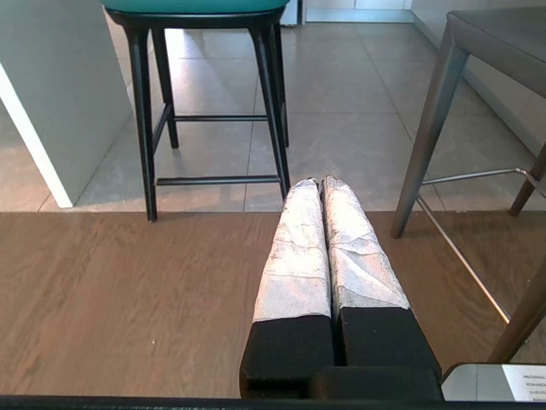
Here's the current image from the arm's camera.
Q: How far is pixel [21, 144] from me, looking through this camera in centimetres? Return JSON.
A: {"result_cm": 140.1}
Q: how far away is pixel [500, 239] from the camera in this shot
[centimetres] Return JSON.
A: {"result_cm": 101.6}
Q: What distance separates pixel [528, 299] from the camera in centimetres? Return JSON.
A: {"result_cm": 59.3}
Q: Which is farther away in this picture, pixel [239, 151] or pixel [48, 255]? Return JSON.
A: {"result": "pixel [239, 151]"}
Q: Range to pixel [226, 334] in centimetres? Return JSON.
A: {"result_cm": 83.0}
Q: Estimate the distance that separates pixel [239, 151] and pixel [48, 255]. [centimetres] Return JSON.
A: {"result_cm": 68.1}
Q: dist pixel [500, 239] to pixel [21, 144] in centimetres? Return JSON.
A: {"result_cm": 164.8}
